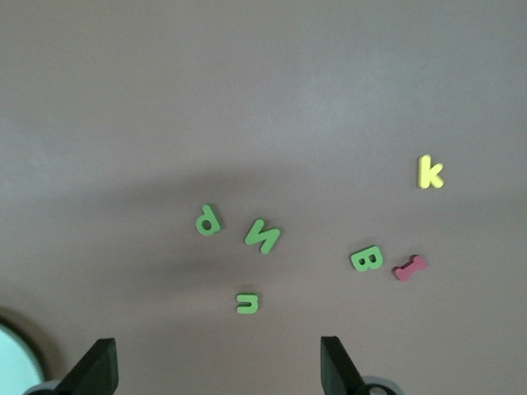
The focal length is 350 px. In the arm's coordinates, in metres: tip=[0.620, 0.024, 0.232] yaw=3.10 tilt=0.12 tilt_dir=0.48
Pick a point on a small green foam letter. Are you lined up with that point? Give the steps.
Small green foam letter: at (254, 236)
Going straight down, the gripper lands at: (252, 234)
Gap right in the image ≈ 0.003 m
Gap up in the image ≈ -0.003 m
Image right, in the arm's axes = (cos(yaw), sin(yaw)) = (cos(3.10), sin(3.10)) = (-0.999, 0.042)
Image up, in the arm's axes = (-sin(yaw), cos(yaw)) = (-0.042, -0.999)
Move = gap right * image right + gap up * image up = 0.003 * (-0.999, 0.042) + (-0.003) * (-0.042, -0.999) = (-0.003, 0.003) m
Target = tip + move = (0.620, 0.024) + (-0.003, 0.003) = (0.617, 0.027) m
Distance to move = sqrt((-0.003)^2 + 0.003^2) = 0.004 m
Lined up (within 0.02 m)? 0.004 < 0.02, so yes
